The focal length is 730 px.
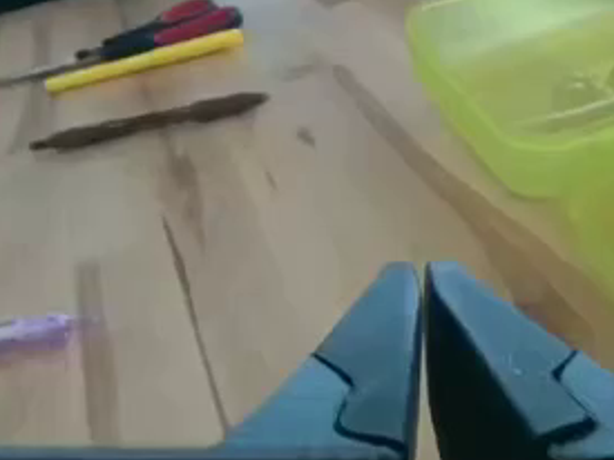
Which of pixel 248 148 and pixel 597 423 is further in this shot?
pixel 248 148

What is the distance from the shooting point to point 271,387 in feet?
0.865

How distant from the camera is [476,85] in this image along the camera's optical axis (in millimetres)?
395

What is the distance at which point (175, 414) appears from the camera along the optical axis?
0.264m

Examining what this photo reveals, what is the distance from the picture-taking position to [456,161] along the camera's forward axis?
0.347m

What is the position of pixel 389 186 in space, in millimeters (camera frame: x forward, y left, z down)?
(343, -40, -21)

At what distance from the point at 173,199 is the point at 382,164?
0.106 metres

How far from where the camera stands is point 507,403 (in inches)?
2.66

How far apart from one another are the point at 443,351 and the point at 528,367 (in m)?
0.019

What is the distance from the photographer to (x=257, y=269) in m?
0.315

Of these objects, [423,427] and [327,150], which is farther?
[327,150]

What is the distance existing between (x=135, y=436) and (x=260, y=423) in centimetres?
21.1

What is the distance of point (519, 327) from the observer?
3.21 inches

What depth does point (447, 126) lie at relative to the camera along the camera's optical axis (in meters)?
0.373

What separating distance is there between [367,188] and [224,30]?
23.3 cm

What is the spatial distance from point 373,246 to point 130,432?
12.0cm

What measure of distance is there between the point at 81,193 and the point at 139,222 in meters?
0.051

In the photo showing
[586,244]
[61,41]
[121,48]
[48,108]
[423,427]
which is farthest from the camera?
[61,41]

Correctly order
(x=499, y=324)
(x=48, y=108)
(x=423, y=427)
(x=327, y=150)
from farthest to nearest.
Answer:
(x=48, y=108) > (x=327, y=150) > (x=423, y=427) > (x=499, y=324)

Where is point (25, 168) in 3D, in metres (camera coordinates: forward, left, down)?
(0.425, 0.159, -0.036)

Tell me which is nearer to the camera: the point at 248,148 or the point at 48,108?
the point at 248,148

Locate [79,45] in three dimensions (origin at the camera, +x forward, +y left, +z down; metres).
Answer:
(0.560, 0.172, -0.141)

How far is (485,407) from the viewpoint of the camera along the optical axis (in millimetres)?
74
